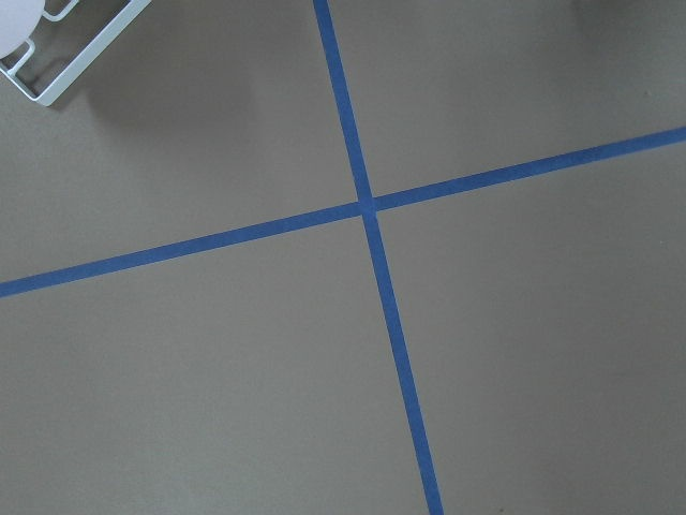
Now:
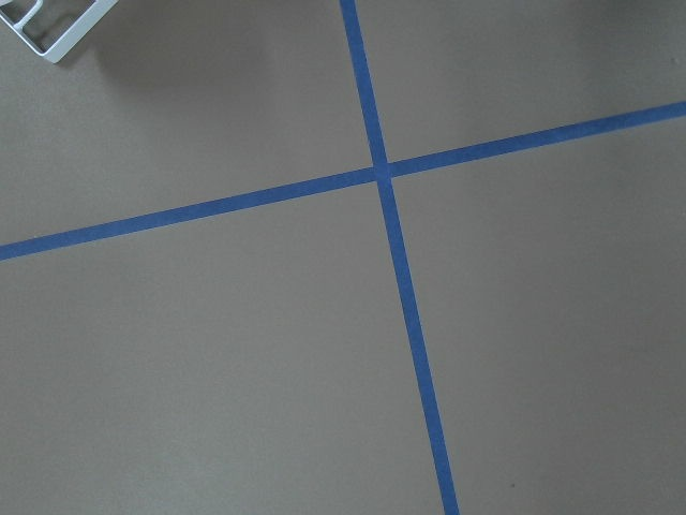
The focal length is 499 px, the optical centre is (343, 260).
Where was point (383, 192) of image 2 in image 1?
[368, 226]
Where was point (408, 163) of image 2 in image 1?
[393, 197]
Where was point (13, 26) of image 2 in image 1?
[6, 72]
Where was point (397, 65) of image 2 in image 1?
[379, 103]
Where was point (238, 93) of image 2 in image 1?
[226, 133]
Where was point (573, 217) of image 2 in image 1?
[554, 246]
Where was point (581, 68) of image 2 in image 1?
[557, 102]
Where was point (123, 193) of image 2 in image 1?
[116, 231]
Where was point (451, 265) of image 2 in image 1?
[436, 295]
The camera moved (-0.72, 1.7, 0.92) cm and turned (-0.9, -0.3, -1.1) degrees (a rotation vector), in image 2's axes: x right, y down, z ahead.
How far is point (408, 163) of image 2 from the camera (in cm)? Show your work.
In image 1: (393, 197)
Lens distortion: small
Corrected for the turn = (393, 197) rotated by (0.9, 0.3, 1.1) degrees = (397, 190)
Parallax in y = 190 - 163 = 27 px
Pixels from centre = 190 - 260 = -70 px
Depth = (focal length · move down - pixels from centre · move ahead) / parallax = (499 · 1.7 - (-70) · 0.92) / 27 = (848.3 - (-64.4)) / 27 = 912.7 / 27 = 33.8 cm
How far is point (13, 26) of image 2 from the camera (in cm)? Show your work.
In image 1: (6, 72)
Lens distortion: small
Corrected for the turn = (6, 72) rotated by (0.9, 0.3, 1.1) degrees = (11, 57)
Parallax in y = 57 - 26 = 31 px
Pixels from centre = 57 - 260 = -203 px
Depth = (focal length · move down - pixels from centre · move ahead) / parallax = (499 · 1.7 - (-203) · 0.92) / 31 = (848.3 - (-186.76)) / 31 = 1035.06 / 31 = 33.4 cm
